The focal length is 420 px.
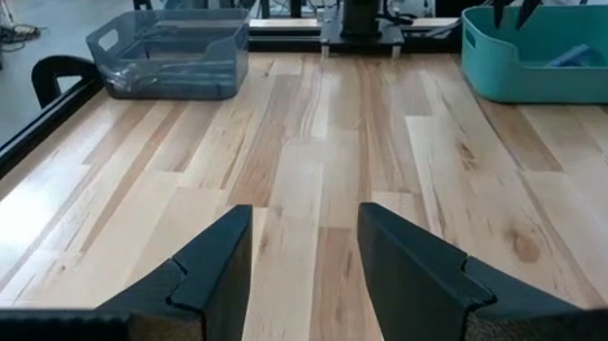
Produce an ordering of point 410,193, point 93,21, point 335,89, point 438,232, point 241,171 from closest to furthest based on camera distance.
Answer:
point 438,232 → point 410,193 → point 241,171 → point 335,89 → point 93,21

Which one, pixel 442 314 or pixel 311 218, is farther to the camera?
pixel 311 218

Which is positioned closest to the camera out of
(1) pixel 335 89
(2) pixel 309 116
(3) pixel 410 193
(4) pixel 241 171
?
(3) pixel 410 193

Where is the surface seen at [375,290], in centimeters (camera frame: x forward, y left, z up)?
(9.6, -1.6, -2.7)

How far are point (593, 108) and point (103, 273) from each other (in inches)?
20.98

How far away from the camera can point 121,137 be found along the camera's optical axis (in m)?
0.46

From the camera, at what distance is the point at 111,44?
1.846 ft

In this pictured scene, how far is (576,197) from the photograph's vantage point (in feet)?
1.22

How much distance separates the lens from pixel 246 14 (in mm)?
583

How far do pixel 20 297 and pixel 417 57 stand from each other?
57.1 cm

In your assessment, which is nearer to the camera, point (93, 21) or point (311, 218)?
point (311, 218)

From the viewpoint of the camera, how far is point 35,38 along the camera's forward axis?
3485mm

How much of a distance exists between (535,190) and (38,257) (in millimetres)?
415

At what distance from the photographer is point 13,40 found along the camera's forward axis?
3.42 metres

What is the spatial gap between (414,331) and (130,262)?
0.28 m

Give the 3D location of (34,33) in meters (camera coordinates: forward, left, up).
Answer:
(3.445, 2.359, 1.200)

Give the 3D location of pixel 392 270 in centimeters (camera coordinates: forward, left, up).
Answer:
(8.7, -1.7, -2.0)

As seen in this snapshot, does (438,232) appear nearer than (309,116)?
Yes

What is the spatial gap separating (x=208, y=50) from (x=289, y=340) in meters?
0.37

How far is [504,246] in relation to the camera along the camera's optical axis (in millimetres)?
327

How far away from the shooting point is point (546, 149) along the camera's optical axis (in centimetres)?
43.4

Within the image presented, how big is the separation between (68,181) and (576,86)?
555mm

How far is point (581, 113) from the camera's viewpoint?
489 millimetres
